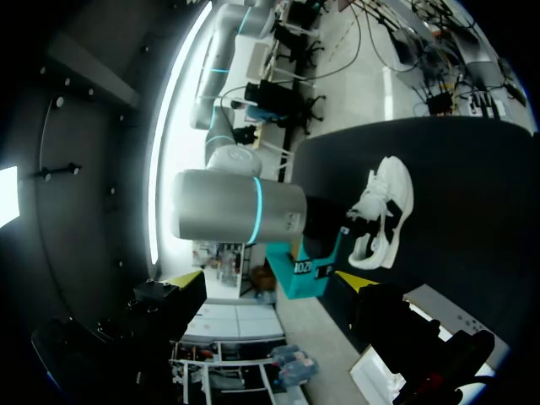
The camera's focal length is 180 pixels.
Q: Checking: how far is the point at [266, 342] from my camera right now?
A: 2468 mm from the camera.
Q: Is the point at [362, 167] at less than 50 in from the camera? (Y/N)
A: Y
